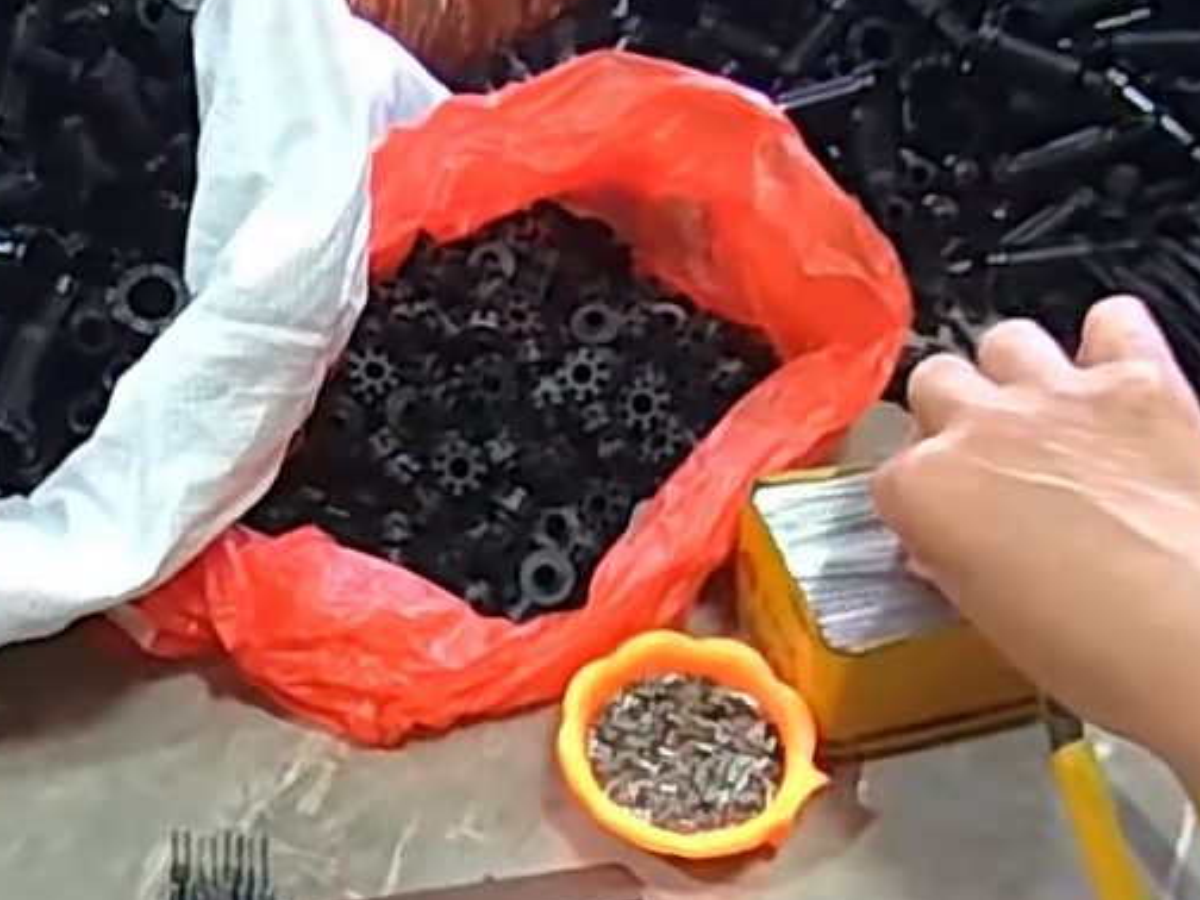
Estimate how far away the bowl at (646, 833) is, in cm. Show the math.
Edge pixels: (554, 746), (815, 746)
Physical size ≈ 8.2 cm
Size in pixels = 815 - 554 = 261 px
Focal length ≈ 1480 px
Depth = focal length * physical size / size in pixels = 1480 * 8.2 / 261 = 46.5 cm
